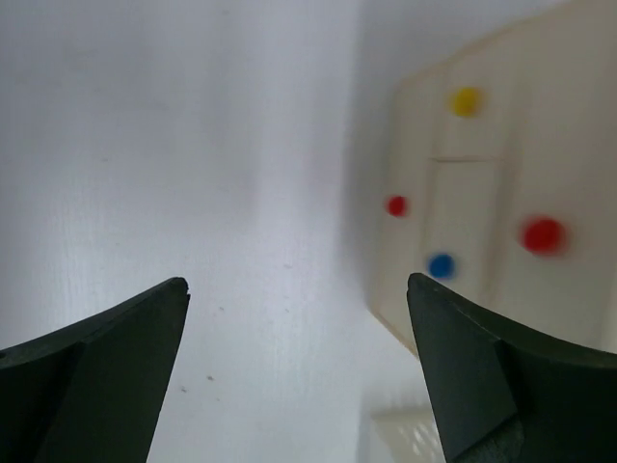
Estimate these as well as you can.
Query: Loading items starting from the right side of the image, is the blue knob at pixel 442,265 loaded after or before the small red knob at pixel 545,233?
Result: After
Query: An instruction says 'move ___ from the small red knob at pixel 545,233 to reach the blue knob at pixel 442,265' in the camera's view. Which word would make it wrong, left or right?
Result: Right
Query: Would a student be correct in claiming the camera is closer to the small red knob at pixel 545,233 than to the blue knob at pixel 442,265?
Result: Yes
Query: Suppose we store range-from-camera for the small red knob at pixel 545,233 and the blue knob at pixel 442,265. Which gets the minimum of the two ranges, the small red knob at pixel 545,233 or the blue knob at pixel 442,265?
Result: The small red knob
Query: Should the operator aim the camera further left or right to push the yellow knob at pixel 466,105 out of the frame sooner?
Result: Left
